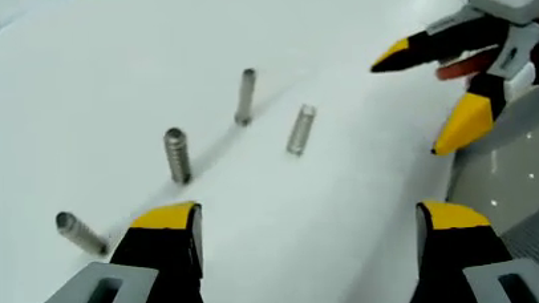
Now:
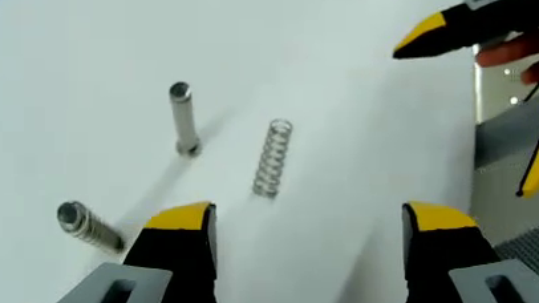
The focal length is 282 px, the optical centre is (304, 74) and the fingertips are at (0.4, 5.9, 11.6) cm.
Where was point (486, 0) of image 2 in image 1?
[441, 27]
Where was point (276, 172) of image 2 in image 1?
[303, 139]
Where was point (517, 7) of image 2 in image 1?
[465, 31]
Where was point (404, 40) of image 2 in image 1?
[379, 58]
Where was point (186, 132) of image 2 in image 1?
[244, 106]
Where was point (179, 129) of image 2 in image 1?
[241, 102]
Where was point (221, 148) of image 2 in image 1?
[264, 123]
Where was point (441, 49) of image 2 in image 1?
[406, 65]
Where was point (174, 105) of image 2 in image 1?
[243, 82]
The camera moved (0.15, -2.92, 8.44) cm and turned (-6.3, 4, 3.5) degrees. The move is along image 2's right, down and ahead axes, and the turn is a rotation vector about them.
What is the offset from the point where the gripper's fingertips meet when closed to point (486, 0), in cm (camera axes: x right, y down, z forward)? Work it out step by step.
Match in image 1: (441, 27)
Lens distortion: too large to triangulate
Depth ≈ 16.8 cm
Right of the camera ≈ 13.1 cm
Down from the camera ≈ -5.3 cm
Offset = (right, down, depth) - fingertips = (13.1, -5.3, 16.8) - (0.4, 5.9, 11.6) = (12.7, -11.2, 5.2) cm
Between the fingers? no
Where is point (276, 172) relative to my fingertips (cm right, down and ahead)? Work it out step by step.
Match in image 1: (303, 139)
Lens distortion: small
With the camera's turn undone = (303, 139) rotated by (6.3, -4, -3.5) degrees = (286, 108)
Shift in y = 108 - 172 = -64 px
Pixels from centre = 108 - 74 = 34 px
Depth = (focal length · move down - pixels from centre · move ahead) / shift = (282 · (-2.92) - 34 · 8.44) / (-64) = (-823.44 - 286.96) / (-64) = -1110.4 / (-64) = 17.4 cm
Right of the camera ≈ -1.8 cm
Down from the camera ≈ 6.2 cm
Offset = (right, down, depth) - fingertips = (-1.8, 6.2, 17.4) - (0.4, 5.9, 11.6) = (-2.2, 0.3, 5.8) cm
Between the fingers? no
